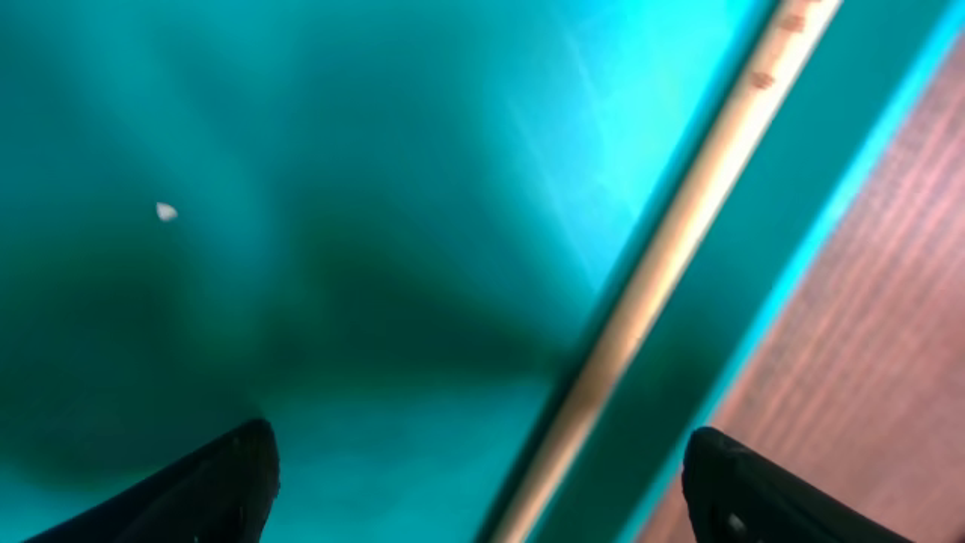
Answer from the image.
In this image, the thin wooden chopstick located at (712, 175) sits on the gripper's right.
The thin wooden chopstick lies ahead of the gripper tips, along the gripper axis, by 1.9 centimeters.
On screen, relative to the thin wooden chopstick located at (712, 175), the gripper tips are lower.
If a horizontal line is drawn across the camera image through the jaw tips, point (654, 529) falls below it.
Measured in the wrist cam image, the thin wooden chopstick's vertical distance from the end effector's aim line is 4.8 centimeters up.
